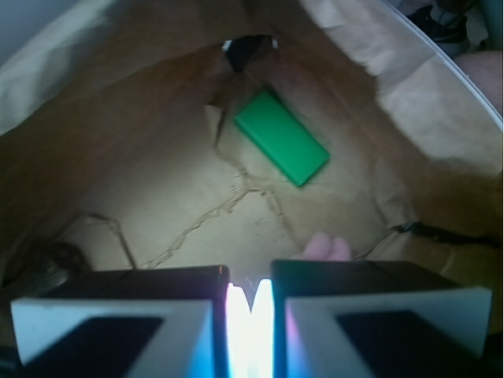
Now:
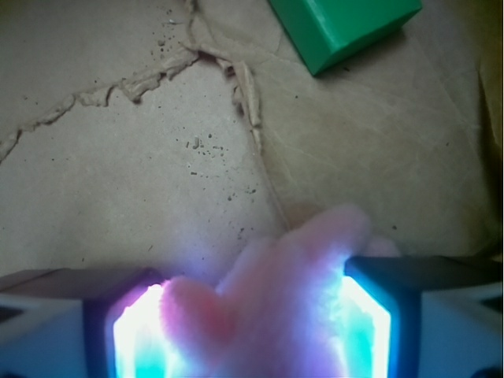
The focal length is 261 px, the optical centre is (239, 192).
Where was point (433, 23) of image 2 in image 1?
[340, 150]
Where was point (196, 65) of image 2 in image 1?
[249, 193]
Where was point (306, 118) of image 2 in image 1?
[296, 204]
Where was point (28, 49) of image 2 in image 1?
[177, 198]
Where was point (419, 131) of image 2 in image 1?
[343, 197]
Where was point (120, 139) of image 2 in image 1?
[226, 228]
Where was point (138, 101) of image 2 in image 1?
[230, 212]
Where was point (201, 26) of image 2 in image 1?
[249, 180]
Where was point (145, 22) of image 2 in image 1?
[224, 179]
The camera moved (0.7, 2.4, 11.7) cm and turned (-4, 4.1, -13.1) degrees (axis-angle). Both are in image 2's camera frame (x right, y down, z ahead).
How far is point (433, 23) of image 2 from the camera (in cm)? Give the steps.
In image 1: (340, 150)
Lens distortion: too large to triangulate
Depth ~ 7.0 cm
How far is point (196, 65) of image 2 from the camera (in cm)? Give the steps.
In image 1: (249, 193)
Lens distortion: small
Without the rotation = (249, 193) rotated by (4, -4.1, 13.1) degrees = (232, 175)
Shift in y = 175 - 65 = 110 px
Pixels from centre = 175 - 192 = -17 px
Depth = (focal length * move down - pixels from centre * move ahead) / shift = (261 * 2.4 - (-17) * 11.7) / 110 = (626.4 - (-198.9)) / 110 = 825.3 / 110 = 7.5 cm
